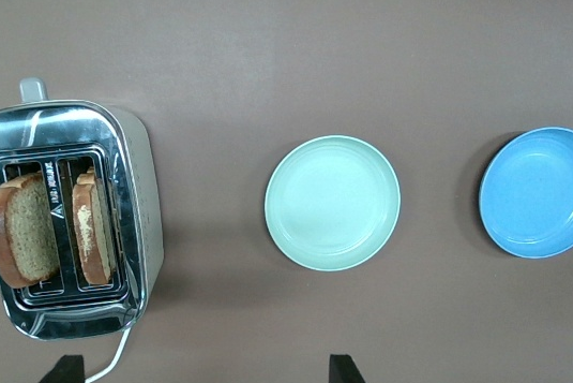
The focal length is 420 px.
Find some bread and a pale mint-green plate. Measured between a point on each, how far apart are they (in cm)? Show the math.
Bread: pixel (20, 234), depth ≈ 39.2 cm
Pale mint-green plate: pixel (332, 199), depth ≈ 61.2 cm
Offset across the image ≈ 34.9 cm
Depth offset = 61.2 − 39.2 = 22.0 cm
Total distance = √(offset across the image² + depth offset²) = √(34.9² + 22.0²) = 41.3 cm
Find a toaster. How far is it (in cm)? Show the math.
Location: (56, 137)
Opposite edges: (54, 100), (90, 336)
Size in pixels = √((90 − 54)² + (336 − 100)²) = 239 px
Real size ≈ 24.6 cm
Depth = focal length × real size ÷ size in pixels = 420 × 24.6 ÷ 239 = 43.2 cm
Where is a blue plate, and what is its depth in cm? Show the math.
Location: (527, 185)
Opposite edges: (526, 132), (526, 256)
Size in pixels = 256 − 132 = 124 px
Real size ≈ 18.9 cm
Depth = focal length × real size ÷ size in pixels = 420 × 18.9 ÷ 124 = 64.0 cm
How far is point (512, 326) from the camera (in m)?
0.674
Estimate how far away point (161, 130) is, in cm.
58.6
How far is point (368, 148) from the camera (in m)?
0.587
